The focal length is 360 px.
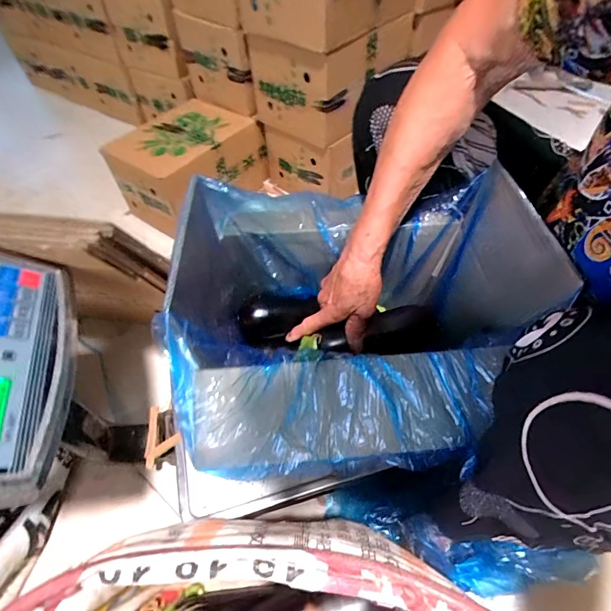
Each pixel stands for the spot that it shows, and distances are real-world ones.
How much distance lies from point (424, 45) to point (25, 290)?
3.079 feet

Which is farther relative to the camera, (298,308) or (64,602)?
(298,308)

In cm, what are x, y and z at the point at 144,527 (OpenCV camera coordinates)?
(-23.9, 33.1, 53.1)

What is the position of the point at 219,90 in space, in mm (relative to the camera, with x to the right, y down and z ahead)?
(-204, -507, 844)

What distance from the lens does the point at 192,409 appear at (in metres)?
0.269

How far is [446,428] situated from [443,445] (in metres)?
0.014

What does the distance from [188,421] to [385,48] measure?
0.814 m

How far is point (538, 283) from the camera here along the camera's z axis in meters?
0.326

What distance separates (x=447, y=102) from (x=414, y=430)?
29.6 centimetres

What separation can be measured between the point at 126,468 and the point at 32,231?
1.218 ft

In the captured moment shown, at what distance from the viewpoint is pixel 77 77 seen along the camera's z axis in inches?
45.56

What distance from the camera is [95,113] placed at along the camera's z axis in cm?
129.9

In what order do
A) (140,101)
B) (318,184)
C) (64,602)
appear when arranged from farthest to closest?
(140,101) > (318,184) > (64,602)

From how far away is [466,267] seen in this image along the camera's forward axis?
428mm

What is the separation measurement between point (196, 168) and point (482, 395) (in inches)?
28.17

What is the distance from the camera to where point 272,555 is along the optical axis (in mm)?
296

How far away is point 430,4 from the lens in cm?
75.9

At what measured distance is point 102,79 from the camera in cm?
109.0

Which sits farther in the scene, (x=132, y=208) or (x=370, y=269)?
(x=132, y=208)

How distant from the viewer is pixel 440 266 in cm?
46.5

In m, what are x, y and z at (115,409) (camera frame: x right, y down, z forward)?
(-0.363, 0.200, 0.682)

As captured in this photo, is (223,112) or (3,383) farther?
(223,112)

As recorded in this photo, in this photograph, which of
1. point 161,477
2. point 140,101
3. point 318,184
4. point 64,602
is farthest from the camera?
point 140,101
